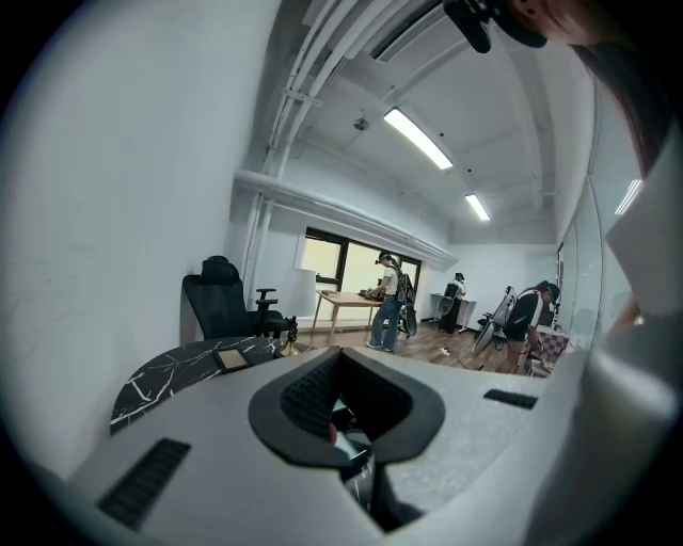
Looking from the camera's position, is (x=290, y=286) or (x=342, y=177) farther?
(x=342, y=177)

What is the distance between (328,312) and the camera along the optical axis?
9.988 ft

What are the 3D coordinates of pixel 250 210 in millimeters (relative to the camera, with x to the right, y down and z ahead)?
(-1204, -817, 1952)

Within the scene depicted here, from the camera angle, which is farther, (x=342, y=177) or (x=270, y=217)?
(x=342, y=177)

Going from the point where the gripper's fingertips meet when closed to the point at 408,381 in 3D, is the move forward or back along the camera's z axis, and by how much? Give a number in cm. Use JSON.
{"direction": "back", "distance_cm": 5.3}

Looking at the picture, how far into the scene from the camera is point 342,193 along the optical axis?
8.643 feet

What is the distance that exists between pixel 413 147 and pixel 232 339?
344.2 centimetres

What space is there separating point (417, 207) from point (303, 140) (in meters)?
3.076

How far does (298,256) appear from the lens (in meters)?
2.544

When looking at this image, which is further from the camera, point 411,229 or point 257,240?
point 411,229

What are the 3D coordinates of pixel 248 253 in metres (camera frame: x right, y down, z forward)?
(-1.195, -0.229, 1.949)

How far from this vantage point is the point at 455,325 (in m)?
3.313

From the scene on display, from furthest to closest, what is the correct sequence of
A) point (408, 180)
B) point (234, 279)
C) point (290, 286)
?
point (408, 180)
point (234, 279)
point (290, 286)

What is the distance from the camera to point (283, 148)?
5.907ft

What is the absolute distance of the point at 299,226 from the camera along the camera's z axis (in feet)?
8.303

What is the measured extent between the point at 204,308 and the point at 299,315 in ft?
2.773

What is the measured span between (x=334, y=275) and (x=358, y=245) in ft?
2.711

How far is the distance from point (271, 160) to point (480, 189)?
4.445 metres

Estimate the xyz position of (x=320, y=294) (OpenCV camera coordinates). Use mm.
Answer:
(-279, 372, 2424)

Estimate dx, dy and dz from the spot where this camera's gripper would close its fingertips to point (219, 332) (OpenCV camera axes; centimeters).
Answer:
(-84.3, 37.9, 82.2)

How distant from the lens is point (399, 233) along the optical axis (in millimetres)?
2995

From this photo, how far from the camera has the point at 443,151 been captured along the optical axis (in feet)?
5.363

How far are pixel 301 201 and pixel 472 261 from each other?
4.807m

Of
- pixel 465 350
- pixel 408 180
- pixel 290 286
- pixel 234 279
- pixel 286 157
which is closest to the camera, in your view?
pixel 290 286

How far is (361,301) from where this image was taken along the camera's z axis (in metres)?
2.281

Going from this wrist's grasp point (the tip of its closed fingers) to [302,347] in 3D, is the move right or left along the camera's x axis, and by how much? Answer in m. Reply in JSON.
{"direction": "left", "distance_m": 0.183}

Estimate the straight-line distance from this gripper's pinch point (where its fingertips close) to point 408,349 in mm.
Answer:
2922
